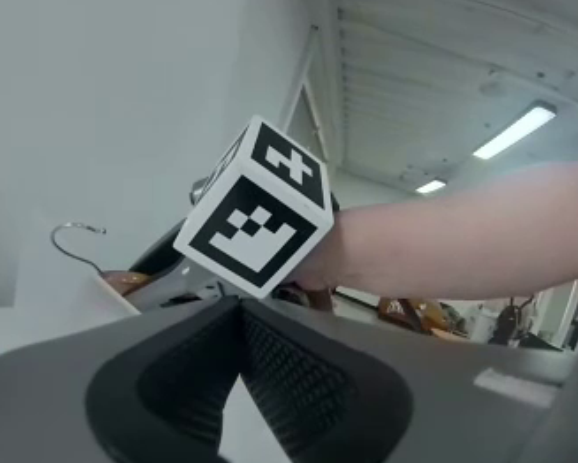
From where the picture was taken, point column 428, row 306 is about 5.53 m away.
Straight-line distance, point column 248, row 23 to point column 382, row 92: 2.28 m.
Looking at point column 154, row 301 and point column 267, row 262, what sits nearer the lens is point column 267, row 262.
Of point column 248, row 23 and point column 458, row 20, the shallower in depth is point column 248, row 23.
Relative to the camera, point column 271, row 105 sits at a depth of 1.50 m.
